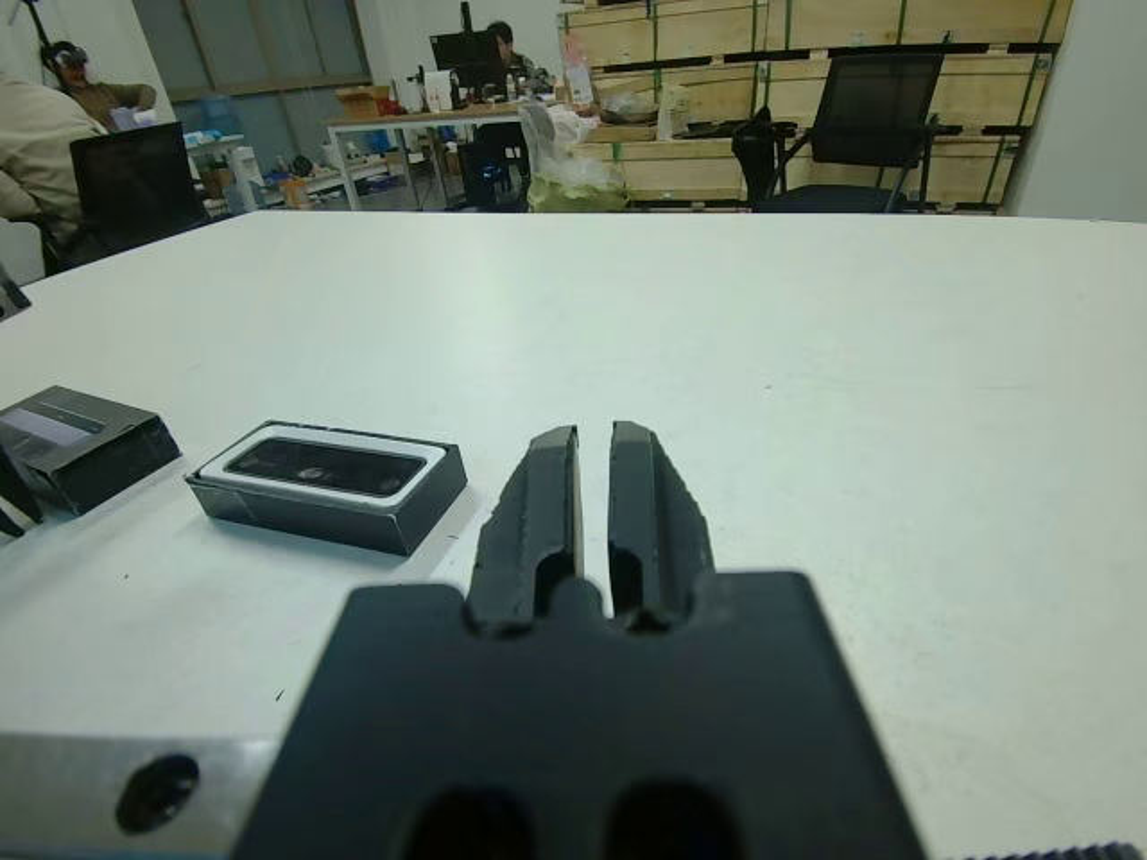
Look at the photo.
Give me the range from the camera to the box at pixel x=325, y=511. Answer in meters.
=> 0.207 m
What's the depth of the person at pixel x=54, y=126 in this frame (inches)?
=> 64.4 in
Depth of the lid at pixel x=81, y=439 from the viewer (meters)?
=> 0.249 m
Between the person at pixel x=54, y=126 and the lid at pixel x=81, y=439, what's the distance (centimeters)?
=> 231.3 cm
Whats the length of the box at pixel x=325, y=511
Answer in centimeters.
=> 10.9 cm
